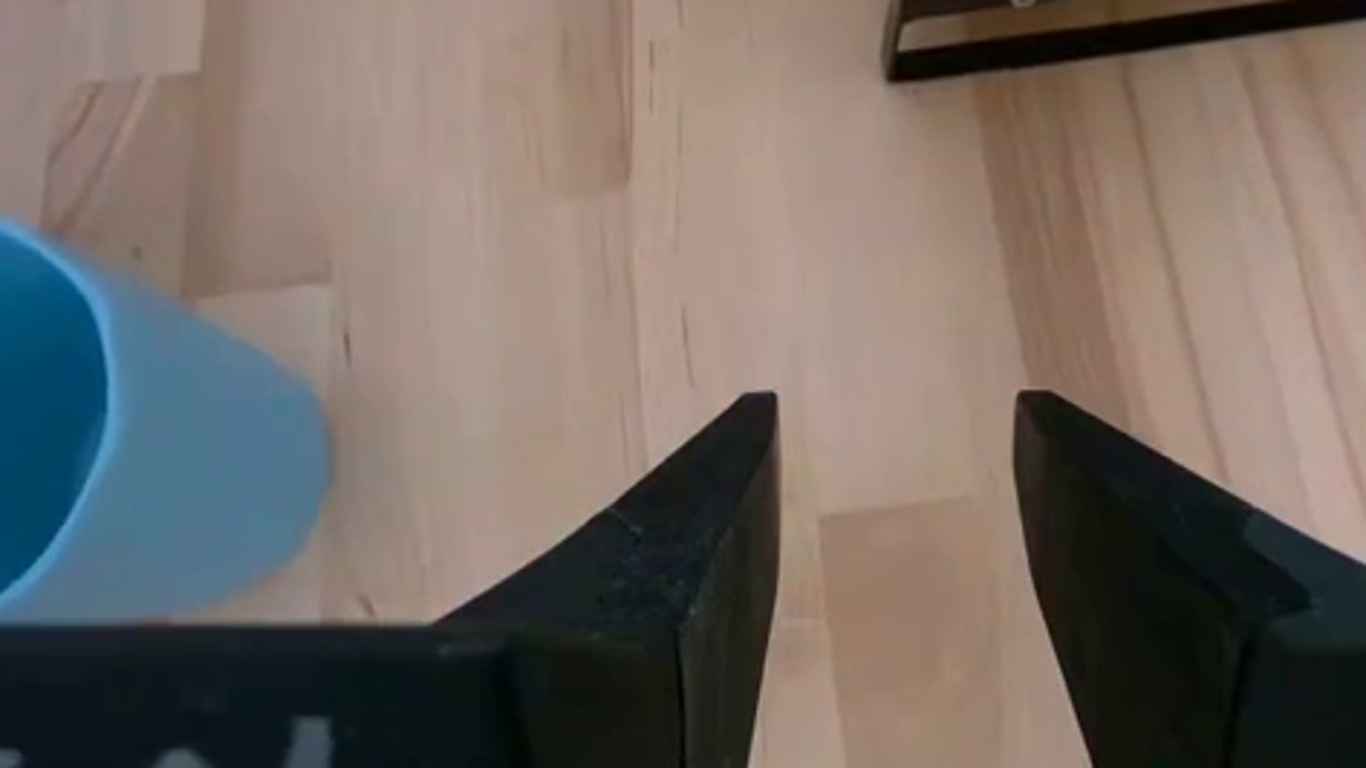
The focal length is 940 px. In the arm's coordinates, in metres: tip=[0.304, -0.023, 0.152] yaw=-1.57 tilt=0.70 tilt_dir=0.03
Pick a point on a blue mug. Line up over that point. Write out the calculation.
Blue mug: at (62, 434)
Going straight down, the gripper lands at: (869, 530)
Gap right in the picture ≈ -0.223 m
Gap up in the picture ≈ 0.022 m
Picture right, in the arm's axes = (cos(yaw), sin(yaw)) = (cos(-1.57), sin(-1.57)) = (0.001, -1.000)
Picture up, in the arm's axes = (-sin(yaw), cos(yaw)) = (1.000, 0.001)
Move = gap right * picture right + gap up * picture up = -0.223 * (0.001, -1.000) + 0.022 * (1.000, 0.001) = (0.022, 0.223) m
Target = tip + move = (0.304, -0.023) + (0.022, 0.223) = (0.326, 0.200) m
Length of the move = sqrt(0.022^2 + 0.223^2) = 0.224 m
Lined up to begin with (within 0.02 m)? 0.224 >= 0.02, so no
